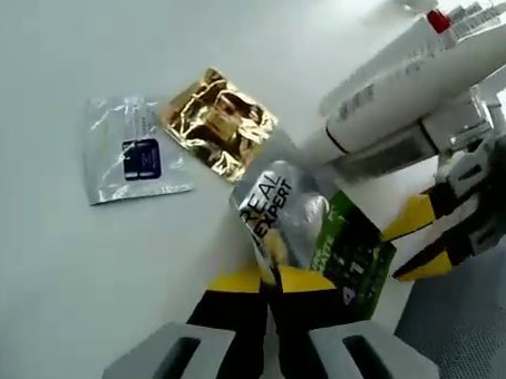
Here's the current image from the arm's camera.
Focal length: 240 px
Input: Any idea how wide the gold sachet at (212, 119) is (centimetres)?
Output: 6.1 centimetres.
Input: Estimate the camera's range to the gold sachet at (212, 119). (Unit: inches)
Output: 5.7 inches.
